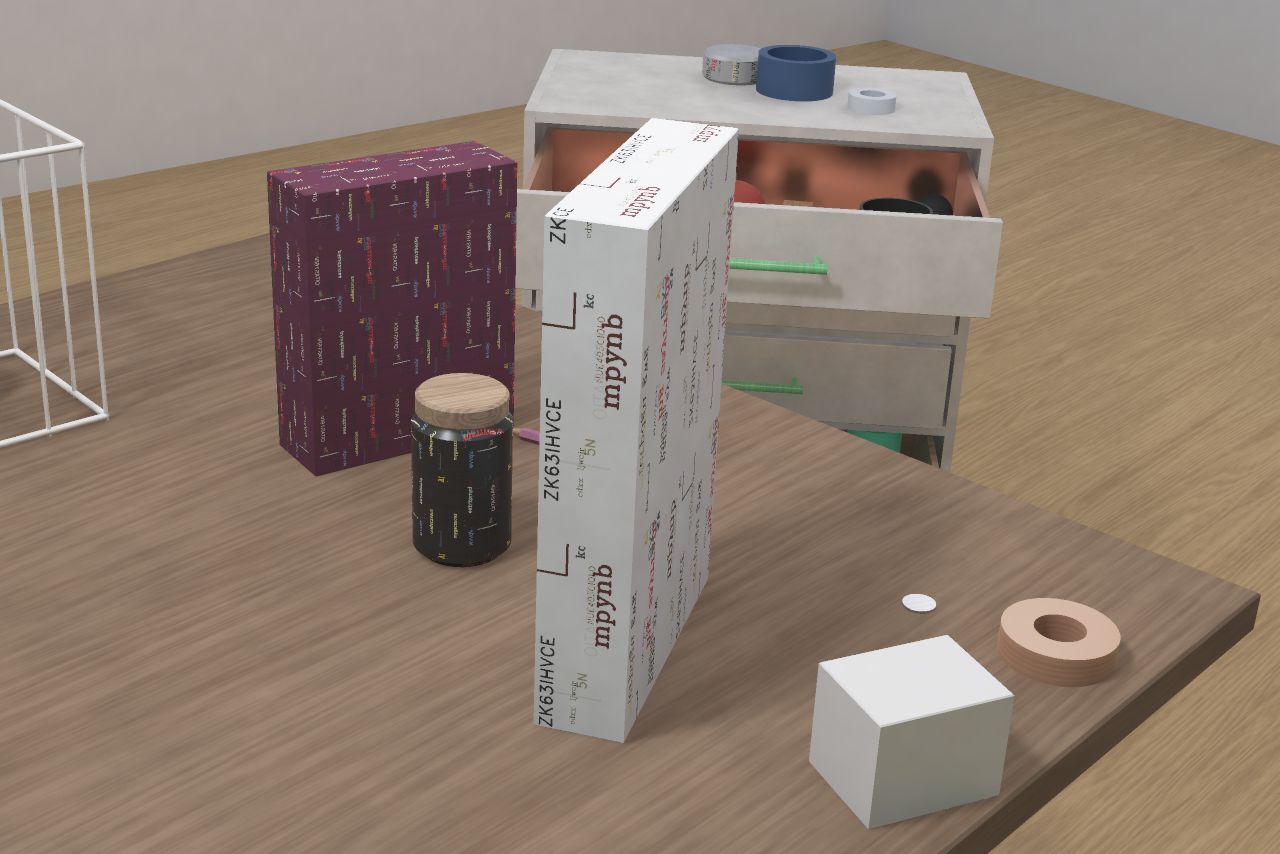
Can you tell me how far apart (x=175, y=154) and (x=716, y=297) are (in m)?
3.17

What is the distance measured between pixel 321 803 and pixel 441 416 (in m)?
0.27

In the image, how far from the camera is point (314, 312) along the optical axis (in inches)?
47.68

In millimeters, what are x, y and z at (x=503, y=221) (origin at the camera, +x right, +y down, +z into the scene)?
(-97, -147, 1274)

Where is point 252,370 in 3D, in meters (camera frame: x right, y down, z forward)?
(-0.309, -0.045, 1.425)

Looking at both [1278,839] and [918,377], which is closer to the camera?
[1278,839]

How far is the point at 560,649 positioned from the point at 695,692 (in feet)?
0.34

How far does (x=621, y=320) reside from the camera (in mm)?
883

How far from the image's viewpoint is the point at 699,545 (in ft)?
3.64

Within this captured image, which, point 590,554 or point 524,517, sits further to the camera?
point 524,517

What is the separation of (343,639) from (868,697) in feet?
1.09

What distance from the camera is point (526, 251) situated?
1926 millimetres

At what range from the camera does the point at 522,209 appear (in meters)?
1.91

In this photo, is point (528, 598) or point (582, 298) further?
point (528, 598)

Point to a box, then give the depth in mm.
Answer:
[629, 418], 904 mm

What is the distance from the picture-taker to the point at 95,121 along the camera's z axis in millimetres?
3823

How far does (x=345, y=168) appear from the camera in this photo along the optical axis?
48.39 inches

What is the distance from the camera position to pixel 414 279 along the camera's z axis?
1.25 m
